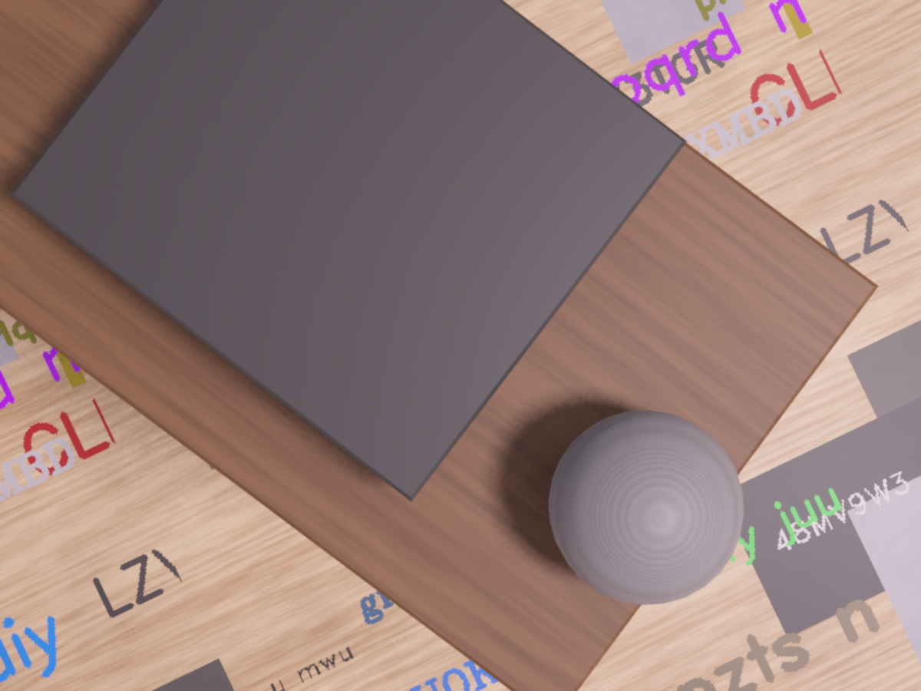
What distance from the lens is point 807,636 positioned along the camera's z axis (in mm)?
604

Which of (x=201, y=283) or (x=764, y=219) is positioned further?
(x=764, y=219)

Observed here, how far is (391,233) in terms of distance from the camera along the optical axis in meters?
0.261

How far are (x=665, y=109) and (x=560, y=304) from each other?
0.367 m

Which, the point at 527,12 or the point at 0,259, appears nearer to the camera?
the point at 0,259

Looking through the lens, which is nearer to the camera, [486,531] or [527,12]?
[486,531]

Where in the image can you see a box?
(353, 200)

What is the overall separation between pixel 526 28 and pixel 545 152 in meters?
0.026

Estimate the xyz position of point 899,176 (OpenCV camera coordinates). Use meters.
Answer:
(0.206, -0.079, 0.606)

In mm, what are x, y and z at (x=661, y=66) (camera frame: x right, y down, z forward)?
(95, -131, 606)

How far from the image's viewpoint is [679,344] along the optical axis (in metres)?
0.287

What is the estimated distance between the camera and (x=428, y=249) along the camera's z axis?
26.1 centimetres

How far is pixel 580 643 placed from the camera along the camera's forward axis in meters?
0.286

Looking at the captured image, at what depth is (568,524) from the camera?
0.256 m

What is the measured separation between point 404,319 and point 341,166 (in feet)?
0.110

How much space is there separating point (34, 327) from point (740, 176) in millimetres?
398

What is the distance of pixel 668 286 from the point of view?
0.287 metres

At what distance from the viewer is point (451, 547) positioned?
0.286 meters
